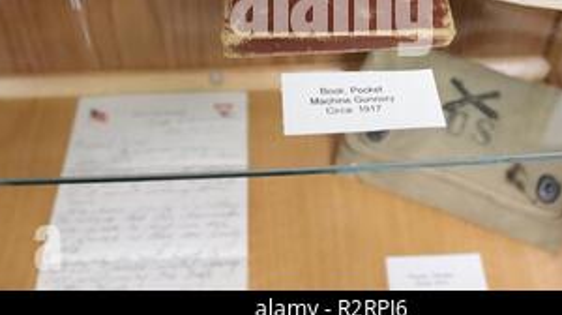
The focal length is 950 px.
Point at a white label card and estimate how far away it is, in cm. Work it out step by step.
Pixel: (360, 102)
Edge pixels: (283, 104), (439, 100)
Apparent span = √((439 - 283)² + (104 - 100)²) = 156 px
Actual span ≈ 9.2 cm
Distance from the camera = focal length × actual span / apparent span = 950 × 9.2 / 156 = 56.0 cm
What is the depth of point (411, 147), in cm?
63.9
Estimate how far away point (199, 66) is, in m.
0.756
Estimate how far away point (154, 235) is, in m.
0.726
